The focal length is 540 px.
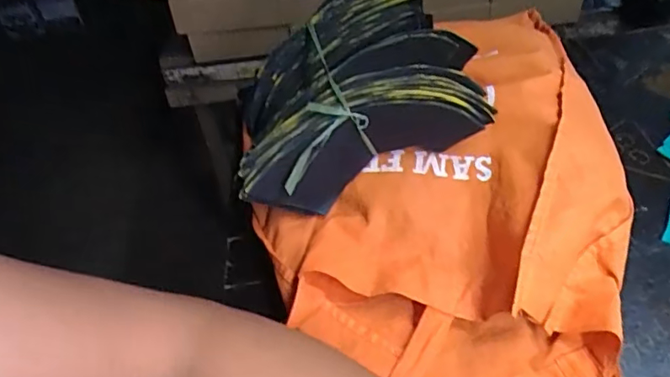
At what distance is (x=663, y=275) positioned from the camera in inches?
16.54

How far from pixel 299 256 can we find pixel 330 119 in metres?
0.108

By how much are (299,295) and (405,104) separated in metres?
0.161

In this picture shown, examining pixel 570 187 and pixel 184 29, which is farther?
pixel 184 29

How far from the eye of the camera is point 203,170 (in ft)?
4.298

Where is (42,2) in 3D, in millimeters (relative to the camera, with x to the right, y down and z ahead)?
(-941, -602, 1812)

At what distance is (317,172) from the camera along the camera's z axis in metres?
0.449

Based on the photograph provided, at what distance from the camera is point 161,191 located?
1409mm

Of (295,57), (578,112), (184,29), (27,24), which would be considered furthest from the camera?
(27,24)

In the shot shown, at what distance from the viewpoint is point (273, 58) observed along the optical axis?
530 millimetres

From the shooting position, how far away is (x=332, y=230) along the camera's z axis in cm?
43.7

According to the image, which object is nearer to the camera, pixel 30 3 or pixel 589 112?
pixel 589 112

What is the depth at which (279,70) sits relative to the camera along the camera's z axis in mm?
527

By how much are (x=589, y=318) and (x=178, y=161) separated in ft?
3.684

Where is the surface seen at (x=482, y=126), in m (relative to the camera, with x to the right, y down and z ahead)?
(0.118, -0.049, 0.422)

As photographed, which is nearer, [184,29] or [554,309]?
[554,309]

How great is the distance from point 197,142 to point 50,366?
1.073 m

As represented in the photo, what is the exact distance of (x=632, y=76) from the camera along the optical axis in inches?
23.19

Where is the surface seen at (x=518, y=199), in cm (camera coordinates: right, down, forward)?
(13.7, 0.8, 39.3)

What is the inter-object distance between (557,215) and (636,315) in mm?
110

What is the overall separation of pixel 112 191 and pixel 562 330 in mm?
1424

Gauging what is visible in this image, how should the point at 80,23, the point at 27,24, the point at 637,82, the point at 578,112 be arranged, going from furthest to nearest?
1. the point at 27,24
2. the point at 80,23
3. the point at 637,82
4. the point at 578,112

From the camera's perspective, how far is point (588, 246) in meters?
0.398
